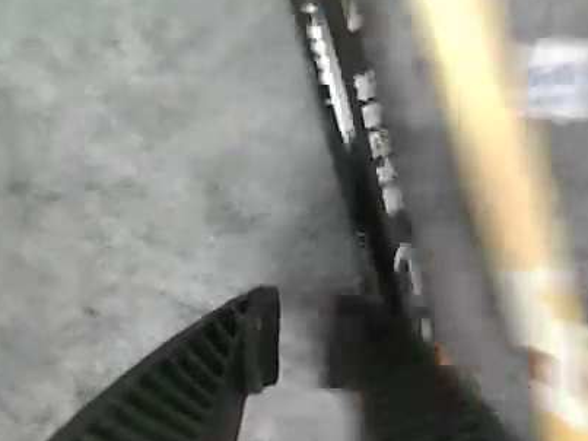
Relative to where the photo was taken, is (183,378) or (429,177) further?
(429,177)

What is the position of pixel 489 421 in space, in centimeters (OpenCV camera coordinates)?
(2.8, 2.8, 9.3)

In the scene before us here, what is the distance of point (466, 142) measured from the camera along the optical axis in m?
0.114

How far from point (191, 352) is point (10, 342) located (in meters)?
0.047

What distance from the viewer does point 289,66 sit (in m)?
0.117

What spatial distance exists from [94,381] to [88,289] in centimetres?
2.0

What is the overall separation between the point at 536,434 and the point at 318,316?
0.055 meters

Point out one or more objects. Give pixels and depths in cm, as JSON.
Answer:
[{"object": "orange-capped black pen", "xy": [342, 101], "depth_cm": 11.3}, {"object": "cream pen", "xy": [479, 127], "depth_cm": 11.0}]

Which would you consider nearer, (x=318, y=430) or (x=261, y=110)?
(x=261, y=110)

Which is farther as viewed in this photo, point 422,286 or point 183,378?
point 422,286

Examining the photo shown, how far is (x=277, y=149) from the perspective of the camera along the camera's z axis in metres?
0.121

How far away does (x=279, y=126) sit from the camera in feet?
0.393

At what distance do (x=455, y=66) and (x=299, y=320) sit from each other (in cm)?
5.8

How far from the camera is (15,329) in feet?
0.436

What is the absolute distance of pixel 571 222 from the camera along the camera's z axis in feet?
0.410

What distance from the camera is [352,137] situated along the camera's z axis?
0.115m

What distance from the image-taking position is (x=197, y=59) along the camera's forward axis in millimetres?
116

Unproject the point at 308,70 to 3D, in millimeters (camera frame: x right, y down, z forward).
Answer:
(3, -27, 117)
